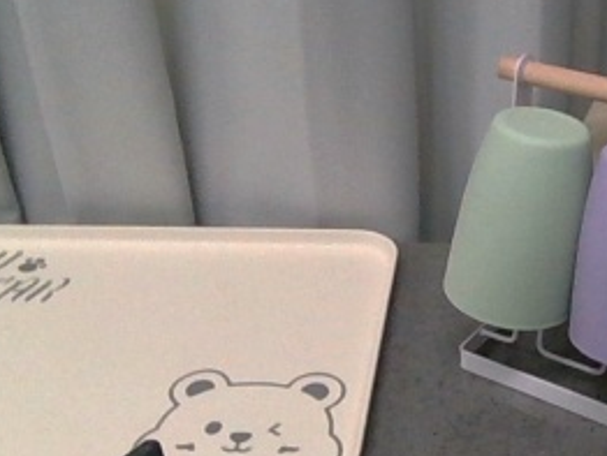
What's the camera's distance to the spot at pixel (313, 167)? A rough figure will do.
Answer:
693mm
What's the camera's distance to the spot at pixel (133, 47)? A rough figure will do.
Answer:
669mm
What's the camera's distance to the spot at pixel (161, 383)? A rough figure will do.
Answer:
581mm
